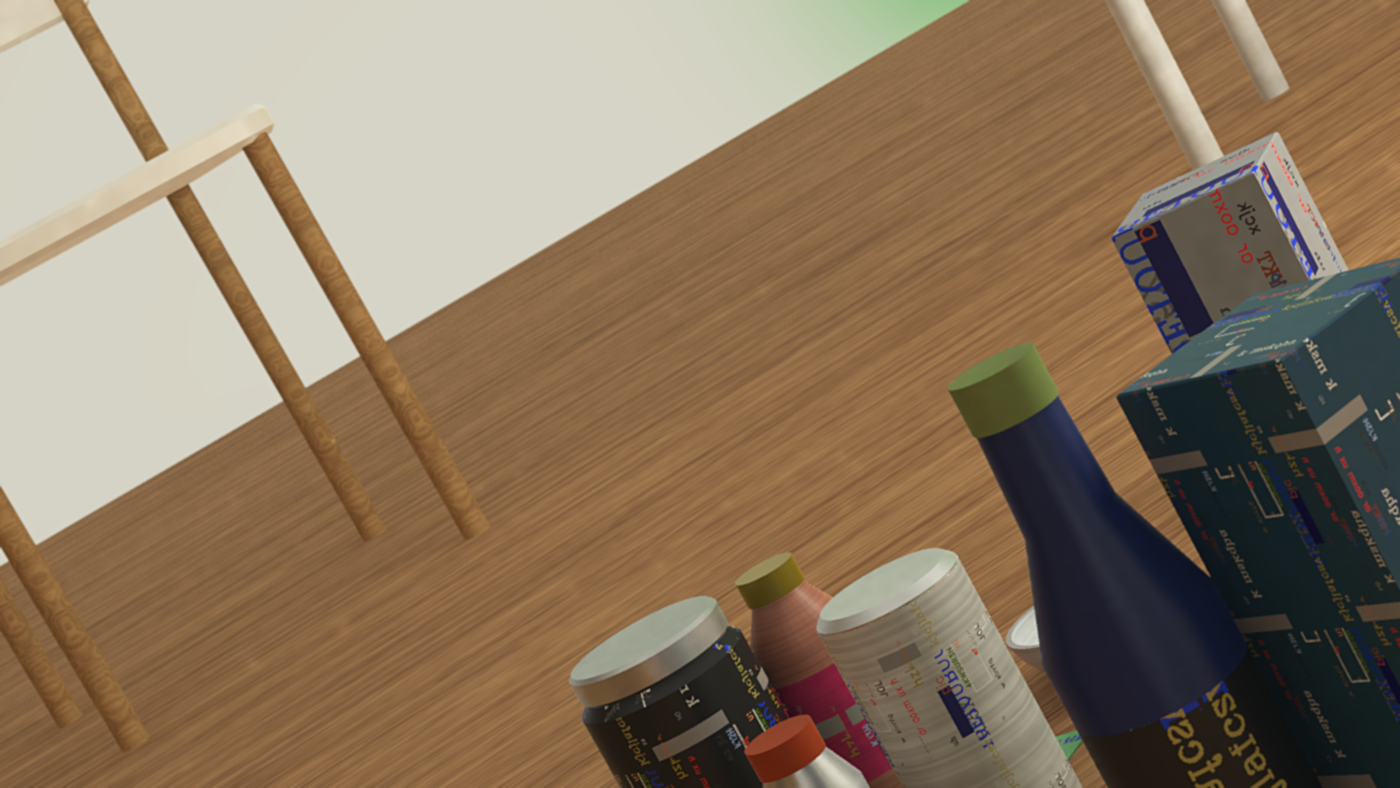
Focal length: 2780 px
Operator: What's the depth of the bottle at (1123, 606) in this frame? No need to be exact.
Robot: 0.8 m.
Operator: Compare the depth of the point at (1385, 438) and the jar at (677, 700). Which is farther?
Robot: The jar at (677, 700).
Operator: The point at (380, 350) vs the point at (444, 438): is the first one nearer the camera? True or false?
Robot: True.
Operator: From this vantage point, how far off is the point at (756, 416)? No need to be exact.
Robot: 2.5 m.
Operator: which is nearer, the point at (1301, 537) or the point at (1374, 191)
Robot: The point at (1301, 537).
